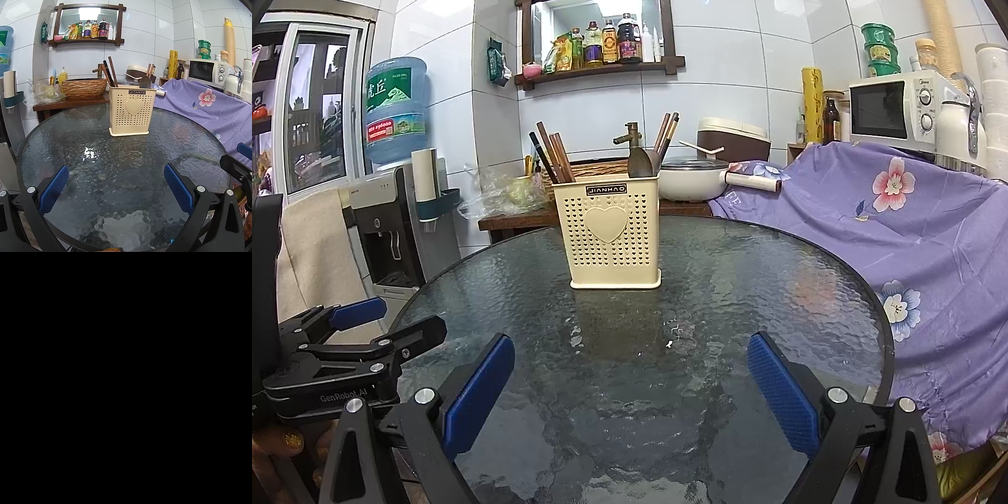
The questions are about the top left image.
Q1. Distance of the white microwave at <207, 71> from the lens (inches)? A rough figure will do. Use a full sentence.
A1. The distance between the lens and the white microwave at <207, 71> is 32 inches.

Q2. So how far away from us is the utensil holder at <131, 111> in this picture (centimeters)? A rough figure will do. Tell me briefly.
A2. The depth of the utensil holder at <131, 111> is 36 centimeters.

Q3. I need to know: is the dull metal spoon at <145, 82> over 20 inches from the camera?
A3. no

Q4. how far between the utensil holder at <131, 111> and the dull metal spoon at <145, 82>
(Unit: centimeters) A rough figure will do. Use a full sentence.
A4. The distance of the utensil holder at <131, 111> from the dull metal spoon at <145, 82> is about 11 centimeters.

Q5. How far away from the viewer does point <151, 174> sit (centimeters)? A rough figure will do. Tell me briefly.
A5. Along the camera's viewing axis, point <151, 174> is 24 centimeters out.

